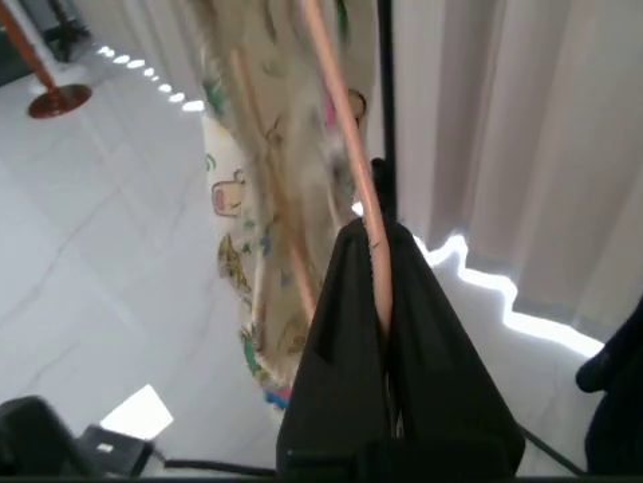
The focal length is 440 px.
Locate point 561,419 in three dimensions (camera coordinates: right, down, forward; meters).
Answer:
(0.628, 0.463, 1.104)

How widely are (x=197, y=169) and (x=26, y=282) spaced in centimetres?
81.1

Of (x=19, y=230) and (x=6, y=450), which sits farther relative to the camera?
(x=19, y=230)

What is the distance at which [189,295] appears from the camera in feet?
5.08

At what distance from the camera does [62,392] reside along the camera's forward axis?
1.37 meters

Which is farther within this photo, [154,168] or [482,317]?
[154,168]

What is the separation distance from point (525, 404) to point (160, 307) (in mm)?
1199

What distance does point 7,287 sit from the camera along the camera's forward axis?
1728 millimetres

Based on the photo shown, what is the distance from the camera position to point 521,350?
1246mm

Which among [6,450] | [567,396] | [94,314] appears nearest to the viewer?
[6,450]

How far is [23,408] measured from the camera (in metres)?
0.45

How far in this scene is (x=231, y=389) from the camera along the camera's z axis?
1.30 meters

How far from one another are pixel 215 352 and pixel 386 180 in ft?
2.96

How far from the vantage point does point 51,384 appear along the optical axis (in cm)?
140.6

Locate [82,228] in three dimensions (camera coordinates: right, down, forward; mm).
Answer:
(-1016, -55, 1866)

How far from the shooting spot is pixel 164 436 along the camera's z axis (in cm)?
124.3

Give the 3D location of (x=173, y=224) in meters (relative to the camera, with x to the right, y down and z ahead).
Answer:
(-0.602, -0.070, 1.786)

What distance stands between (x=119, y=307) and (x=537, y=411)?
54.37 inches

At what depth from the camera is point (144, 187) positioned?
197.0 cm

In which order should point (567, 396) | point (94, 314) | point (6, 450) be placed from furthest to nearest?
point (94, 314), point (567, 396), point (6, 450)

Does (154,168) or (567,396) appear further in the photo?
(154,168)

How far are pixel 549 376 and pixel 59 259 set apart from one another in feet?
5.96

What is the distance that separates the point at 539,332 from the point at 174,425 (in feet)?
3.62
